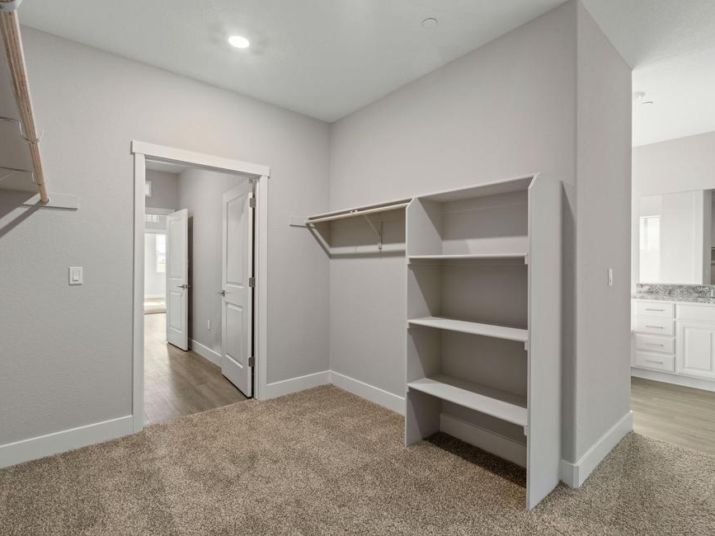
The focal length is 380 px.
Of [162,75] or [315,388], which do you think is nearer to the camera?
[162,75]

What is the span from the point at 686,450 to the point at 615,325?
36.8 inches

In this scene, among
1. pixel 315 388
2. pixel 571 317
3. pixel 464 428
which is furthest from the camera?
pixel 315 388

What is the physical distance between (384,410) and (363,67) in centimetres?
274

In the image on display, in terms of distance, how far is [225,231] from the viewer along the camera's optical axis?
418 centimetres

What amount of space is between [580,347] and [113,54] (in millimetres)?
3604

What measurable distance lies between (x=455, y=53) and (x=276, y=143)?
1720 millimetres

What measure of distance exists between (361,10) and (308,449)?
2748 millimetres

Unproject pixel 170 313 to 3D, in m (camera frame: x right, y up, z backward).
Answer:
(-2.83, -0.69, -5.71)

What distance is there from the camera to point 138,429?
274 centimetres

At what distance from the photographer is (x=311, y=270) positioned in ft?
12.3

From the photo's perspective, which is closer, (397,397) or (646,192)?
(397,397)

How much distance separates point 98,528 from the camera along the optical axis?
1761 mm

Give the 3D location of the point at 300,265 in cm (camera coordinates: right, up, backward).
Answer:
(-55, 2, -366)

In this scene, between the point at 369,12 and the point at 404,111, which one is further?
the point at 404,111

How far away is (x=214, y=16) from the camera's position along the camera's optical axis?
226 cm

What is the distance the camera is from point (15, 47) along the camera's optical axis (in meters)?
0.90

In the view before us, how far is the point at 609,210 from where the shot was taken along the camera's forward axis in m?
2.47

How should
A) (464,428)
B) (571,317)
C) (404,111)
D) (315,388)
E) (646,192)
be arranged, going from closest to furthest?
1. (571,317)
2. (464,428)
3. (404,111)
4. (315,388)
5. (646,192)

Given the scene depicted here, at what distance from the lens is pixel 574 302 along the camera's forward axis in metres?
2.10

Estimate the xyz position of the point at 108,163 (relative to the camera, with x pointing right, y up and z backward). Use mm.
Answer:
(-1731, 726, -2635)

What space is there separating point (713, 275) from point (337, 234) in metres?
3.98

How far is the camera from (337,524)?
1.78m
